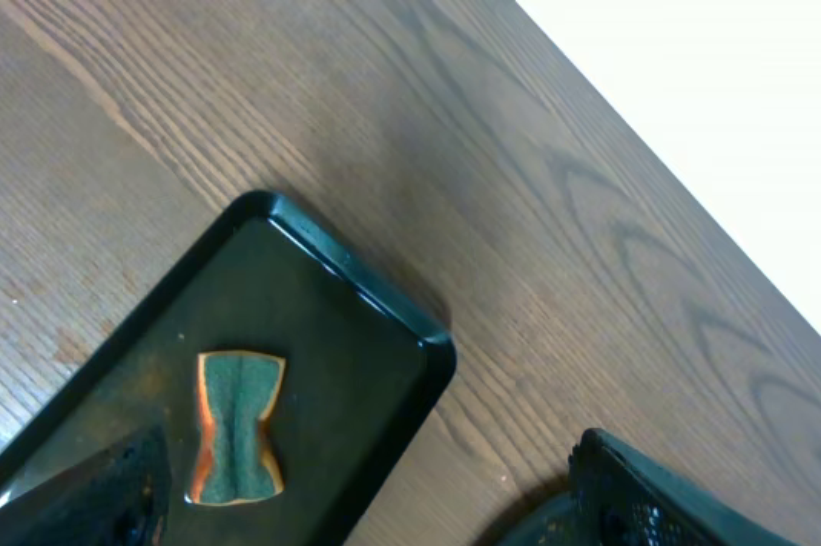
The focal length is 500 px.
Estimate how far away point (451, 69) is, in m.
0.439
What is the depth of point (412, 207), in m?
0.404
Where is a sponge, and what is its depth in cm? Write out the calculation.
Pixel: (237, 477)
Edge pixels: (235, 504), (237, 352)
Span in the image = √((237 − 235)² + (504 − 352)²) = 152 px
Actual span ≈ 9.2 cm
Depth = focal length × actual span / span in the image = 500 × 9.2 / 152 = 30.3 cm
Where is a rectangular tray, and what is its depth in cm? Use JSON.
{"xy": [267, 290], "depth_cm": 35.4}
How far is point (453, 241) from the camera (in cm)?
40.9
